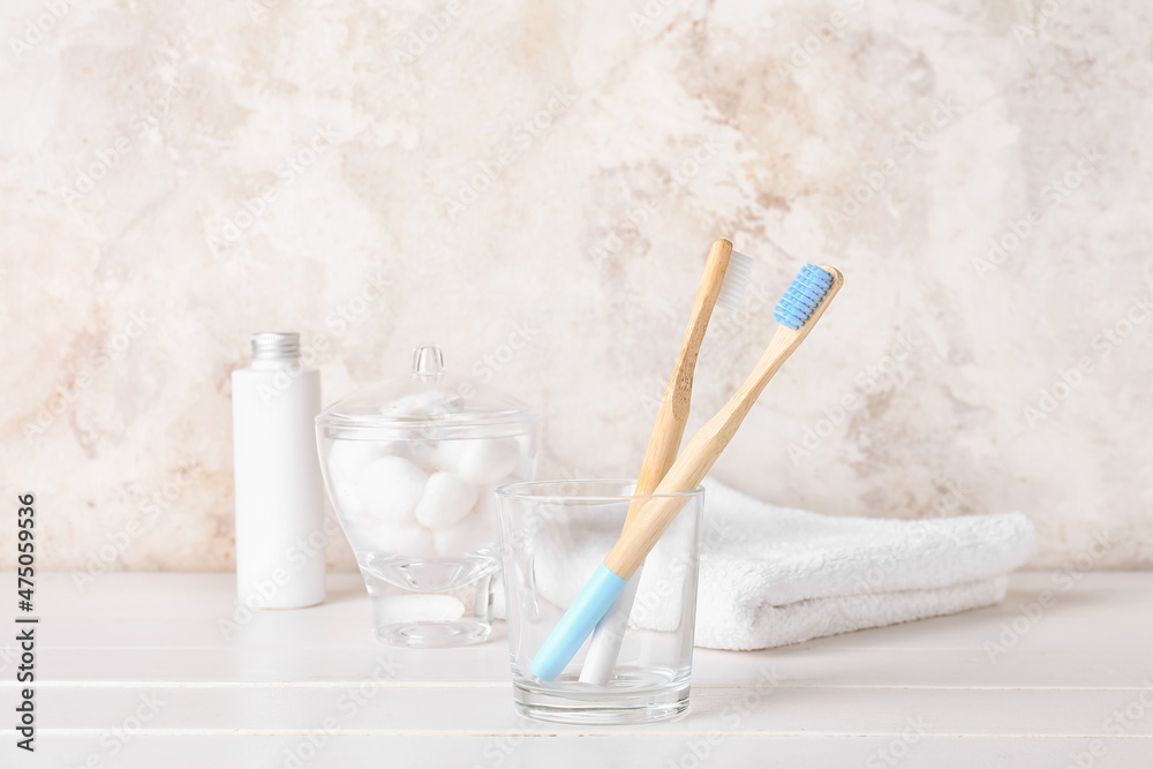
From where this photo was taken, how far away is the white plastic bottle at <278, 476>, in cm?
Looks like 81 cm.

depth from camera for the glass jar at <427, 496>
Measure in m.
Somewhere near 0.72 m.

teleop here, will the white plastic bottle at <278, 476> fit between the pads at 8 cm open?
yes

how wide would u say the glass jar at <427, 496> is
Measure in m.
That'd be about 0.09 m.

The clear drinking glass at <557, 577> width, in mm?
The clear drinking glass at <557, 577>: about 73 mm.

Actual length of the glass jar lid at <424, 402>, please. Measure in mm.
93 mm.

